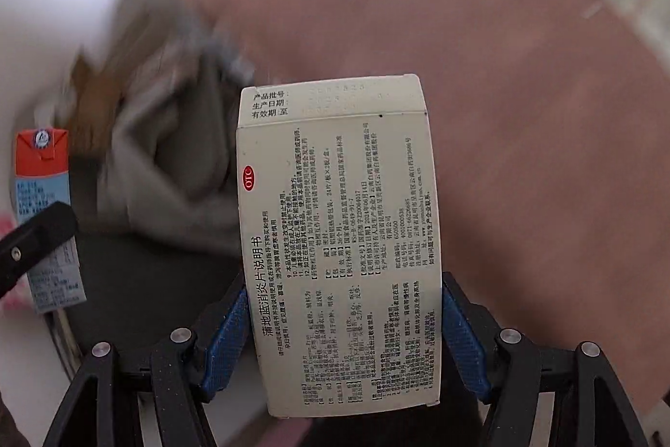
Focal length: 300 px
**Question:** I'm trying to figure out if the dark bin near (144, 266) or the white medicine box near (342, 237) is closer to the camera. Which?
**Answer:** white medicine box

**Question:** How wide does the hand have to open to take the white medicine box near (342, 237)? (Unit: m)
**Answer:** 0.07

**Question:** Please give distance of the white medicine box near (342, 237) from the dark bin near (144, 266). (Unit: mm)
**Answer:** 673

